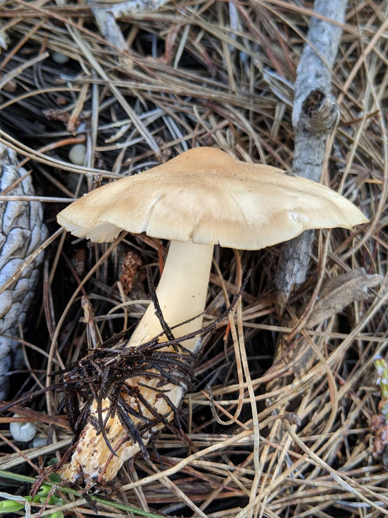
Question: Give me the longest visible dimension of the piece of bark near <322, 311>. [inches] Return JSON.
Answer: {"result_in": 2.1}

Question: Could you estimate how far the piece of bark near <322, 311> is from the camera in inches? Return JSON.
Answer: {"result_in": 6.0}

